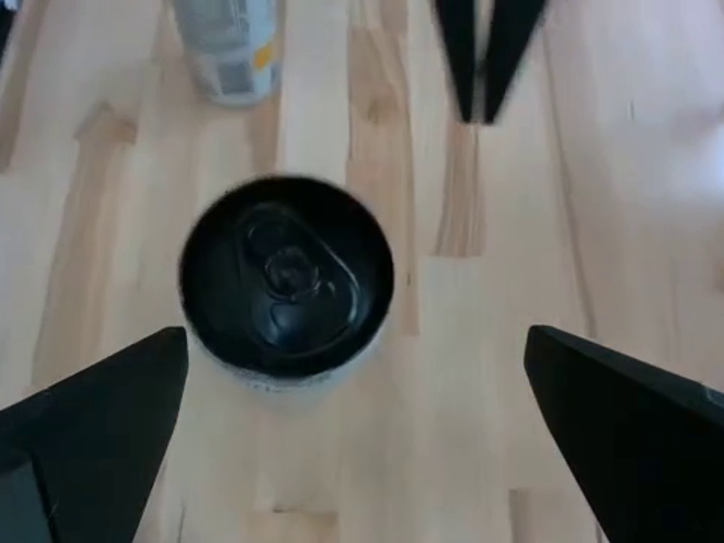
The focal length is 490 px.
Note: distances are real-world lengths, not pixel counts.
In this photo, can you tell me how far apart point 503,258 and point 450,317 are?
51 mm

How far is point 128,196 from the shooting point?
0.29 metres

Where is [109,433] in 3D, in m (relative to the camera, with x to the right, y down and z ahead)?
(-0.038, 0.024, 0.070)

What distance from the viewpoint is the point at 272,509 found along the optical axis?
0.797 ft

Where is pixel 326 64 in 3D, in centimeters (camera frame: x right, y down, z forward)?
(-2.5, -14.3, 33.5)

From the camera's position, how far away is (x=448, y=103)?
13.20 inches

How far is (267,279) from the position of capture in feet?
0.41

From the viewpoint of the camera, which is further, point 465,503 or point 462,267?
point 462,267

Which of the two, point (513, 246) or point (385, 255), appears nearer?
point (385, 255)

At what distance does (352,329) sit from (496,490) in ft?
0.61

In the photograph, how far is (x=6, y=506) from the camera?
50 mm

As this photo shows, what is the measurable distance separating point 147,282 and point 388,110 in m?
0.19

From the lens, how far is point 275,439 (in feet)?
0.83

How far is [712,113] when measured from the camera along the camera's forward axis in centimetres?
35.7

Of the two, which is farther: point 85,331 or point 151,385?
point 85,331

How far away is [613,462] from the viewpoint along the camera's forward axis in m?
0.09

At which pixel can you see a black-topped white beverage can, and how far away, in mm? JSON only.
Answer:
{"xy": [287, 287], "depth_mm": 124}

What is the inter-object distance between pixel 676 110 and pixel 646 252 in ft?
0.38
